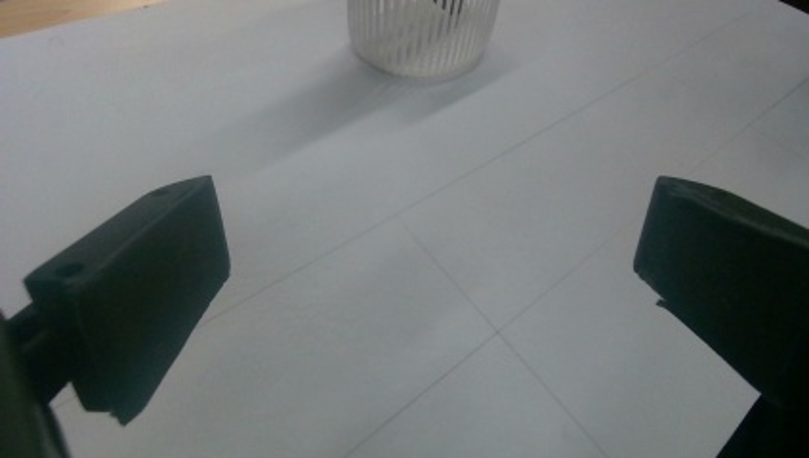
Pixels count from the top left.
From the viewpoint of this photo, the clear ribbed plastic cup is 11.9 inches away.
